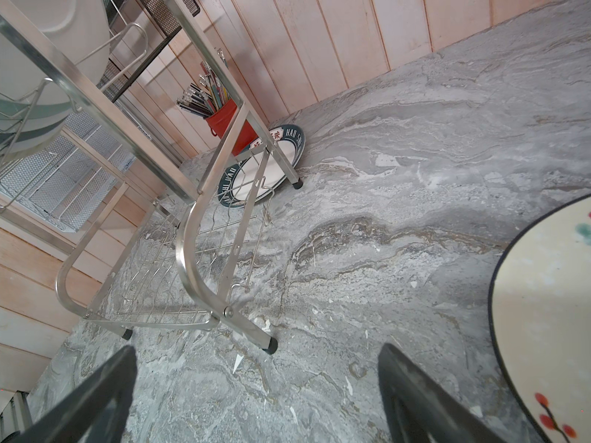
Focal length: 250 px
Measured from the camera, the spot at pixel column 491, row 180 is 0.26 m away.
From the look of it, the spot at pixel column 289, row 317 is 0.28 m from the camera.
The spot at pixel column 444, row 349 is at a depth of 0.20 m.
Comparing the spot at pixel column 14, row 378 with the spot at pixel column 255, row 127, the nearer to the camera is the spot at pixel column 255, row 127.
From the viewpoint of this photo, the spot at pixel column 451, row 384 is 0.19 m away.
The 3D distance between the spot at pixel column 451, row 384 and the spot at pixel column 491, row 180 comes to 0.17 m.
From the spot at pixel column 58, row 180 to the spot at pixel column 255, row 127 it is 0.53 m.
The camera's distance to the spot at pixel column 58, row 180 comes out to 0.50 m.
